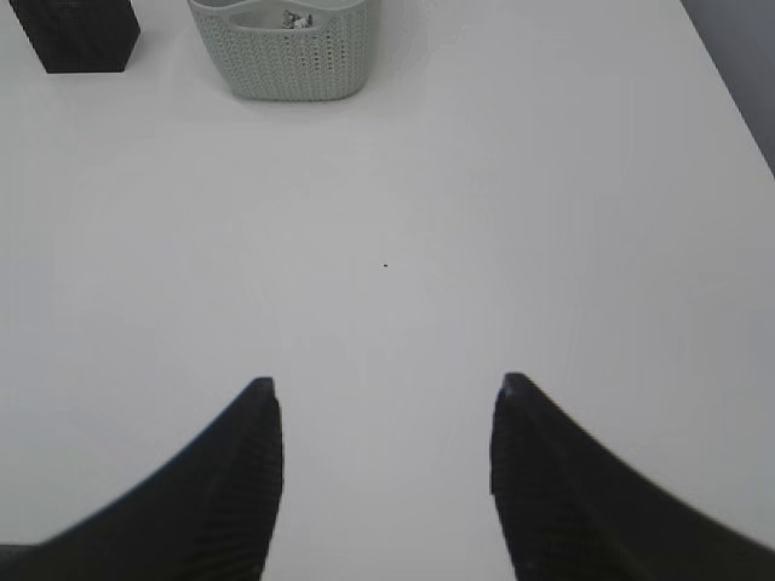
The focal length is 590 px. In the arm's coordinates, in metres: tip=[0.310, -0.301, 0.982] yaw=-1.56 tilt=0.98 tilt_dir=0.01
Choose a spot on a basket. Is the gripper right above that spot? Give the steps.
Basket: at (270, 61)
Going straight down, the gripper lands at: (375, 541)
Error right in the image ≈ -0.083 m
Error up in the image ≈ 0.355 m
Image right, in the arm's axes = (cos(yaw), sin(yaw)) = (cos(-1.56), sin(-1.56)) = (0.011, -1.000)
Image up, in the arm's axes = (-sin(yaw), cos(yaw)) = (1.000, 0.011)
Move = error right · image right + error up · image up = -0.083 · (0.011, -1.000) + 0.355 · (1.000, 0.011) = (0.354, 0.087) m
Goal = tip + move = (0.310, -0.301) + (0.354, 0.087) = (0.664, -0.214) m
Distance to move = √(0.354² + 0.087²) = 0.365 m
Lined up (within 0.02 m)? 0.365 ≥ 0.02, so no
